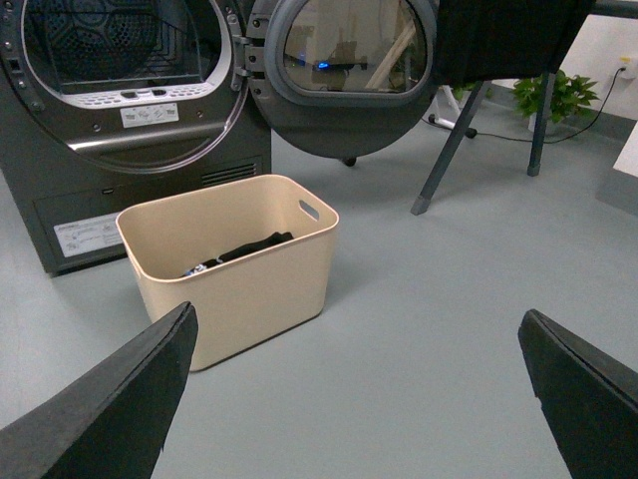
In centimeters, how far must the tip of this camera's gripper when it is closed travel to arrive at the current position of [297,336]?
73.9

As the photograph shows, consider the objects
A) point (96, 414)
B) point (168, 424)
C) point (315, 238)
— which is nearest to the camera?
point (96, 414)

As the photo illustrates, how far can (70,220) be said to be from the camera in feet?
2.937

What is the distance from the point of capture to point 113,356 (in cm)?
7.8

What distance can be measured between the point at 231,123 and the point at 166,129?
0.510 ft

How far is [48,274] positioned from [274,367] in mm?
608

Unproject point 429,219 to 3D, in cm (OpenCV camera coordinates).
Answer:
(36.5, -8.7, 130.9)

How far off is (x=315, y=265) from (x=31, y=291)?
649mm

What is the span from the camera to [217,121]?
3.173 feet

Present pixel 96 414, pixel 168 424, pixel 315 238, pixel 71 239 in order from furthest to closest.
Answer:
pixel 71 239
pixel 315 238
pixel 168 424
pixel 96 414

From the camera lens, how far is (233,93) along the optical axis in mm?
959

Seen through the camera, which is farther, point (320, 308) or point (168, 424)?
point (320, 308)

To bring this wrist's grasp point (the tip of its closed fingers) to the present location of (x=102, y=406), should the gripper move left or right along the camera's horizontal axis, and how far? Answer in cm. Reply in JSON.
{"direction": "left", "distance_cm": 4.6}

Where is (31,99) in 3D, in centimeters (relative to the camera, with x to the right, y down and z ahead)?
(-55.8, -28.4, 76.7)

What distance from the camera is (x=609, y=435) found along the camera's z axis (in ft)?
0.243

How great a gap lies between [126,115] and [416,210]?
0.892 m

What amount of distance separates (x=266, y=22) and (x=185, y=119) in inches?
11.22

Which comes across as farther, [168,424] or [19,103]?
[19,103]

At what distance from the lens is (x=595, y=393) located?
0.077m

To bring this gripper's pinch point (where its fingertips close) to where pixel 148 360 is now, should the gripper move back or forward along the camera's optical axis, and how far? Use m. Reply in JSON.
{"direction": "back", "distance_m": 0.025}

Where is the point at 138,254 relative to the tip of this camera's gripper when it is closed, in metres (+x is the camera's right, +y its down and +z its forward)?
(-0.382, 0.001, 0.715)

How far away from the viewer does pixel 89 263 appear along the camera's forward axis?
97.9 centimetres

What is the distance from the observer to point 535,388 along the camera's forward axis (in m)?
0.095

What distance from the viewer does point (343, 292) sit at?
3.127ft

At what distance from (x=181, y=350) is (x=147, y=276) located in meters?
0.571

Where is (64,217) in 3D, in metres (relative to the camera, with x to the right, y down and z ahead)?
(-0.570, -0.064, 0.886)

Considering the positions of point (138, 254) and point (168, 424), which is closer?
point (168, 424)
